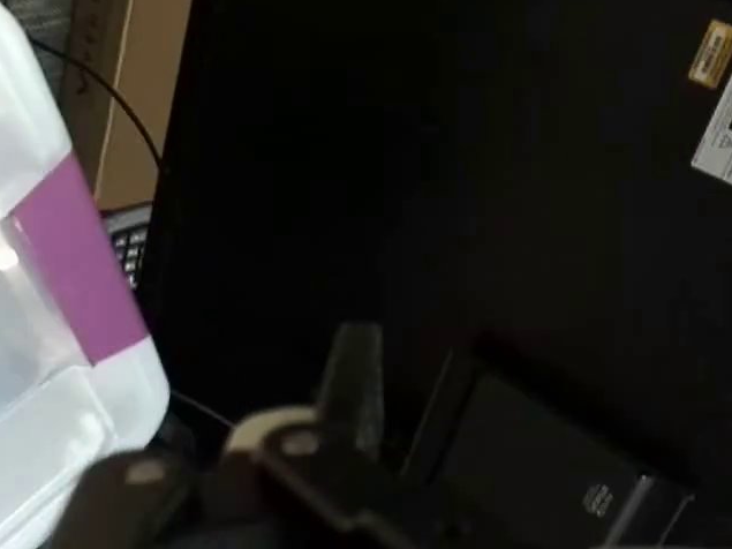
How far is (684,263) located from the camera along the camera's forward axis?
1.745 feet

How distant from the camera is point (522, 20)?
0.559 metres

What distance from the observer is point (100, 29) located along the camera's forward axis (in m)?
1.390

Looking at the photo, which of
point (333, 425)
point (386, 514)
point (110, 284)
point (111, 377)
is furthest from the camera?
point (111, 377)

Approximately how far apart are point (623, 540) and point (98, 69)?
1.152 meters

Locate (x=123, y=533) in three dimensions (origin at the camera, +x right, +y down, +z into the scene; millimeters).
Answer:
(-26, 29, 97)

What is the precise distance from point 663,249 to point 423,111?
0.203 metres

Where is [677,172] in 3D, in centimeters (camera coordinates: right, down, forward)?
(19.8, -6.5, 51.9)

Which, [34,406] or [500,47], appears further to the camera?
[500,47]

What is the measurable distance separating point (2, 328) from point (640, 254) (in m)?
0.385

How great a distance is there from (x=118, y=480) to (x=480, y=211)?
0.527m

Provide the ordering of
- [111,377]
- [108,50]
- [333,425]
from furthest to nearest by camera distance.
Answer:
[108,50] → [111,377] → [333,425]

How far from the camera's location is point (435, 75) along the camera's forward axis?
0.610m

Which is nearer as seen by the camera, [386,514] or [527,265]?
[386,514]

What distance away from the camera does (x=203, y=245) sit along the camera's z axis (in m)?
0.800

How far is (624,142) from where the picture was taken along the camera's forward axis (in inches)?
21.10

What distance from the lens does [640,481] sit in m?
0.561

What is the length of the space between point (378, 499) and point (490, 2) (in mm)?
525

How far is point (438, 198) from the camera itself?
63.3 cm

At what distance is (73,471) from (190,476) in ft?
1.070

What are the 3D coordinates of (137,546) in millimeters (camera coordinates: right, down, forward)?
(-24, 29, 95)

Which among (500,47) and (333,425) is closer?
(333,425)

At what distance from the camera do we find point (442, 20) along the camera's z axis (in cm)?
59.5
